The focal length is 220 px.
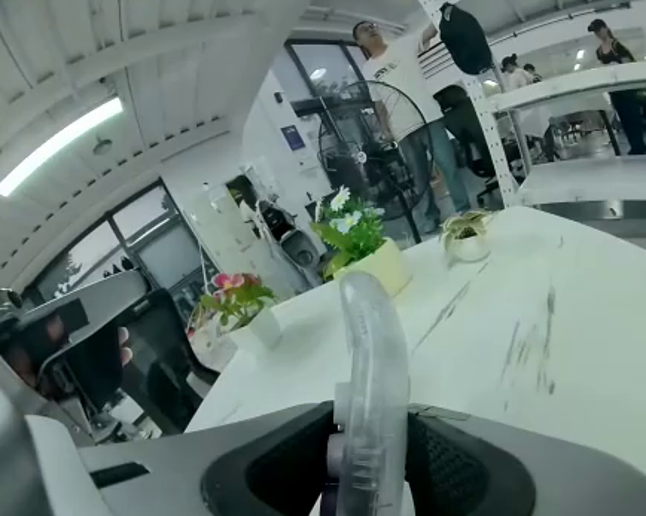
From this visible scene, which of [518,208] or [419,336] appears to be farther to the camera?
[518,208]

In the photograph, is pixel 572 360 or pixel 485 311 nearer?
pixel 572 360

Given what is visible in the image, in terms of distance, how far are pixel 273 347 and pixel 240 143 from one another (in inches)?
152.04

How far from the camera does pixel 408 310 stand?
27.7 centimetres

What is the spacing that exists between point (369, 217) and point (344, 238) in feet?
0.16

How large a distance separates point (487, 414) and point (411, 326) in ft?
0.46

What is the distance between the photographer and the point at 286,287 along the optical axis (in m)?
3.25

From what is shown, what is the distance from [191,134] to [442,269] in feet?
12.83

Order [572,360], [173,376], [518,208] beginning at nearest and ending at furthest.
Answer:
[572,360] → [518,208] → [173,376]

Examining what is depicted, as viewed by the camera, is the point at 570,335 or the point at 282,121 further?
the point at 282,121

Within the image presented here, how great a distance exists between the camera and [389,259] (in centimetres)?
32.6

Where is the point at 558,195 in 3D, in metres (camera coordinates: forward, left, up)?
(0.517, -0.787, 0.260)

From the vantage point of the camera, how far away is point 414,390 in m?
0.16

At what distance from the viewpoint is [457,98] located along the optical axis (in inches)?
55.51

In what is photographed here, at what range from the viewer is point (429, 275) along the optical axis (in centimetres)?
32.6

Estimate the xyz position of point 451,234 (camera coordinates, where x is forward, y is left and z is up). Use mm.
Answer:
(279, -175, 38)

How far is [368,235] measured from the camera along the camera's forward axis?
1.043ft

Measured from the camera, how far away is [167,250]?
124.51 inches

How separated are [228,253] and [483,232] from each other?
9.986ft

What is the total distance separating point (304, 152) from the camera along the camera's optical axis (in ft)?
13.11

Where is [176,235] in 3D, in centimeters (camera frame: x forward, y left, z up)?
(323.4, 219.6, 38.1)

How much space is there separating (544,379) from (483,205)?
2.34 metres

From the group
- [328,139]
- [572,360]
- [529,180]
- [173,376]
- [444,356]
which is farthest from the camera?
[328,139]
